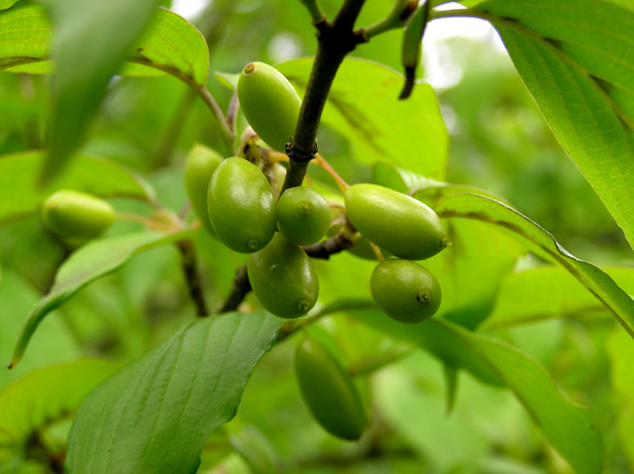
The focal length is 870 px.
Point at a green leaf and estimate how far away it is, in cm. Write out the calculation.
Position in the image: (88, 273)
Opposite edges: (11, 360), (189, 232)
Size in the image = √((189 - 11)² + (360 - 232)²) = 219 px
Actual size ≈ 3.5 cm
Distance from the camera = focal length · actual size / size in the image = 870 · 3.5 / 219 = 13.9 cm
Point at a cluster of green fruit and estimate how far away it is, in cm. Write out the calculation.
Position in the image: (307, 226)
Opposite edges: (239, 80), (364, 427)
Size in the image = √((364 - 239)² + (427 - 80)²) = 369 px
Actual size ≈ 4.7 cm
Distance from the camera = focal length · actual size / size in the image = 870 · 4.7 / 369 = 11.1 cm
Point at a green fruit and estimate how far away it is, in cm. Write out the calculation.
Position in the image: (329, 391)
Opposite edges: (301, 342), (356, 438)
Size in the image = √((356 - 301)² + (438 - 342)²) = 111 px
Actual size ≈ 1.7 cm
Distance from the camera = focal length · actual size / size in the image = 870 · 1.7 / 111 = 13.3 cm
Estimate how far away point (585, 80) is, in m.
0.114
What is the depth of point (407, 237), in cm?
11.1
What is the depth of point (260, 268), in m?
0.110
